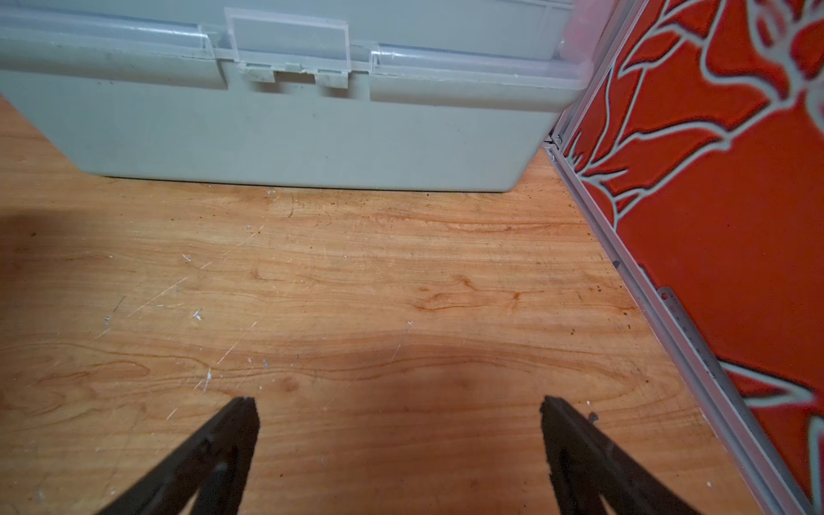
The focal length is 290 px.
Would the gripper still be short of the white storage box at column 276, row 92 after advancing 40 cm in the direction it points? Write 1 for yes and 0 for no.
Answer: 0
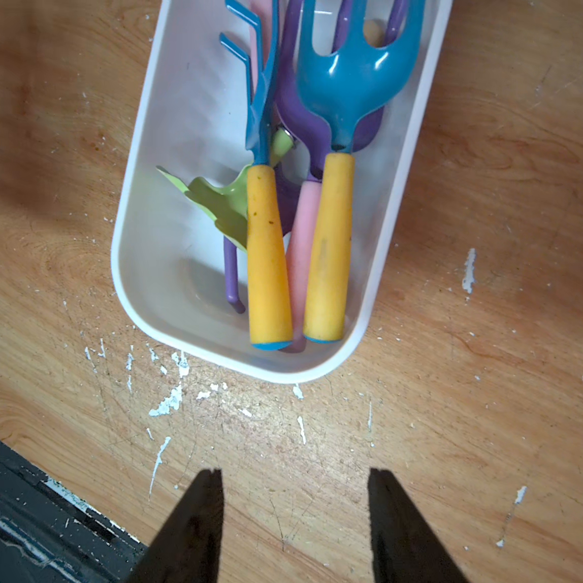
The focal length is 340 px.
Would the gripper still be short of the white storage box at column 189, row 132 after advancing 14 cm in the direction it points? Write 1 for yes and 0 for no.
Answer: 1
